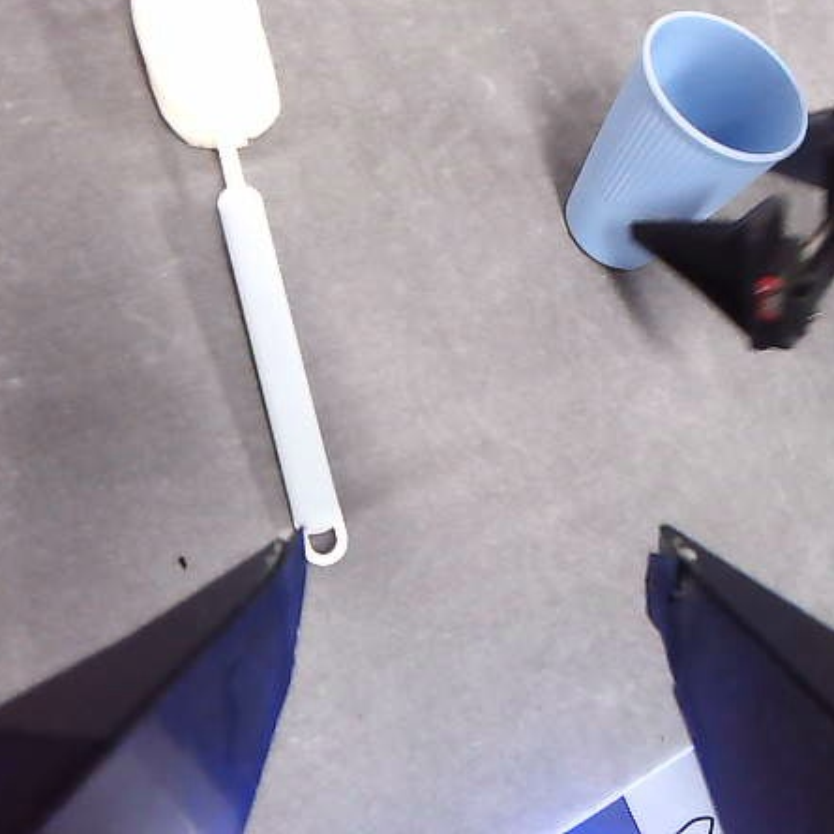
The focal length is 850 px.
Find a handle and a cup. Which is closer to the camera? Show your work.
Handle: pixel (238, 205), depth ≈ 36.8 cm
Cup: pixel (711, 111), depth ≈ 40.9 cm
Comparison: 36.8 < 40.9
Closer to the camera: handle
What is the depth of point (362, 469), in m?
0.366
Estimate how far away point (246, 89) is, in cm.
38.1
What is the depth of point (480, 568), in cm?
36.6
